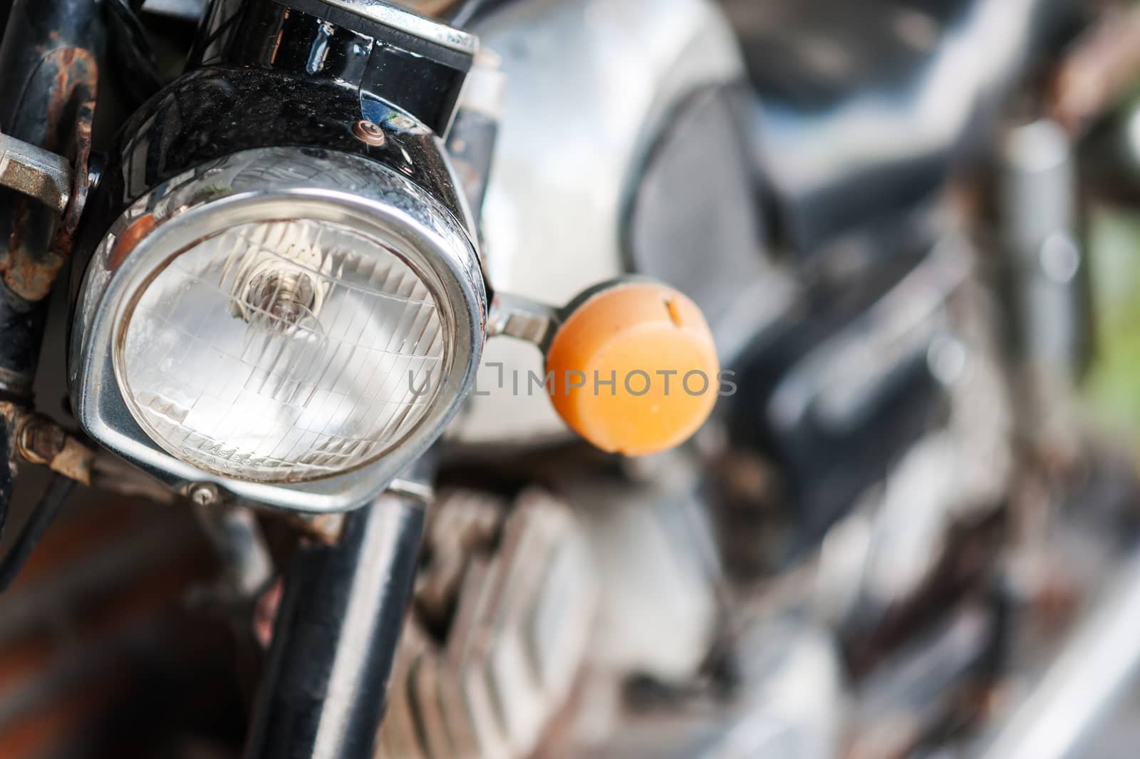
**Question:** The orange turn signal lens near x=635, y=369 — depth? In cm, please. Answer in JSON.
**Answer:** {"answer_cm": 70.5}

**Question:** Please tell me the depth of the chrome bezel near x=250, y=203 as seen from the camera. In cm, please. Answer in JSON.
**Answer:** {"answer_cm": 57.6}

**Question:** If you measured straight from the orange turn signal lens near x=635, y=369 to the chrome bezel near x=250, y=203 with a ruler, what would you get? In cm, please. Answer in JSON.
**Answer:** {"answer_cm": 20.8}

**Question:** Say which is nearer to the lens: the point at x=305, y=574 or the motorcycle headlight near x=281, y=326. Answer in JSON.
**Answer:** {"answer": "motorcycle headlight near x=281, y=326"}

